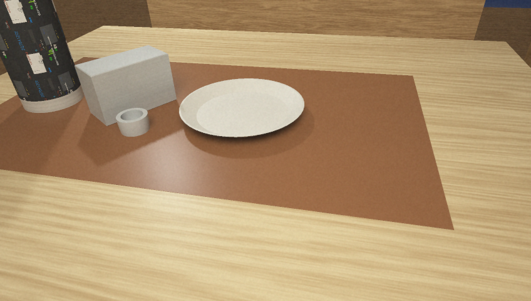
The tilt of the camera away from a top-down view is 55°.
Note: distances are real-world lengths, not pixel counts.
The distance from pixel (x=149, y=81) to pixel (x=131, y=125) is 6.7 centimeters.
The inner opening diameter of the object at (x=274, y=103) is 13.4 centimeters.
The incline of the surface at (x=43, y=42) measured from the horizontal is 90°.
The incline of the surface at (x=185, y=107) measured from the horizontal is 33°.
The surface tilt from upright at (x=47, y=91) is 0°.
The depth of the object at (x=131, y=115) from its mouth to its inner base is 1.3 centimeters.
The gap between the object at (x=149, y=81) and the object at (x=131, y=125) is 1.2 centimeters.
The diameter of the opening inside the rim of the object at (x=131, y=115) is 2.3 centimeters.
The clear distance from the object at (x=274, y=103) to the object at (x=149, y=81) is 2.4 centimeters.
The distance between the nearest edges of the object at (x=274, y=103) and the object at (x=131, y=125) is 3.2 centimeters.
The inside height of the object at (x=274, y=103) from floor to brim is 1.0 centimeters.
